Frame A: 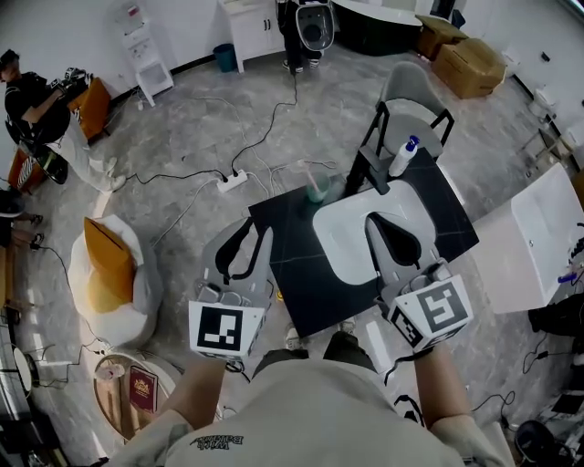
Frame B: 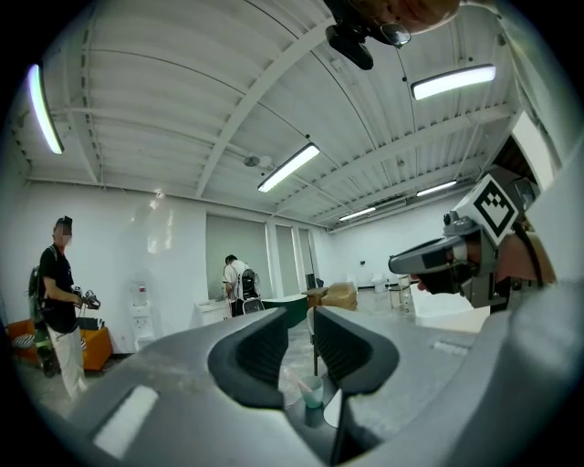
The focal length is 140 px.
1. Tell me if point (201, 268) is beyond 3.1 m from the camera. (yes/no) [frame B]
No.
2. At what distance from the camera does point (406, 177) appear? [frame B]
2.58 m.
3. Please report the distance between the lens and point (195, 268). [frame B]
2.07 m.
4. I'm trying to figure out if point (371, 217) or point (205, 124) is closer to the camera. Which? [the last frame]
Point (205, 124).
